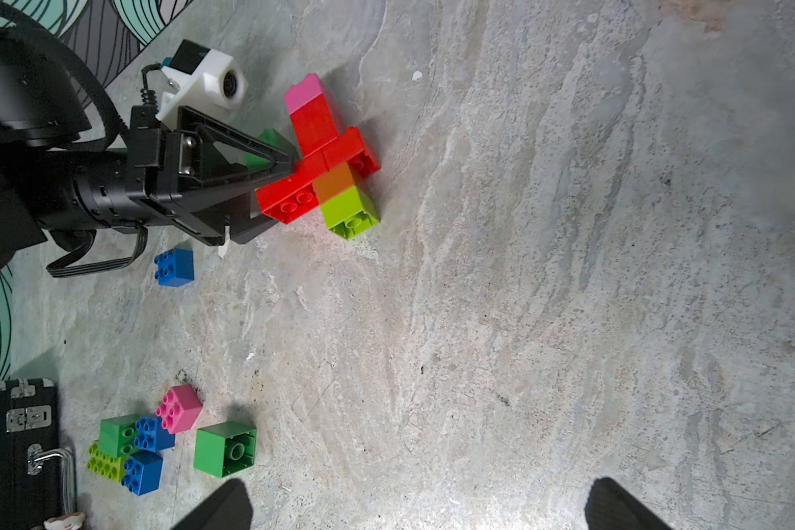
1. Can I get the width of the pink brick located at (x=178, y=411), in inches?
~1.6 inches
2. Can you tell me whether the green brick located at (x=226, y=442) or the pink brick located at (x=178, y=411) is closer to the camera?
the green brick
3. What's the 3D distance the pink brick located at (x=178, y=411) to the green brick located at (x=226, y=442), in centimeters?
~8.5 centimeters
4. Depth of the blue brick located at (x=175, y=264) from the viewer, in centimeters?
~36.2 centimeters
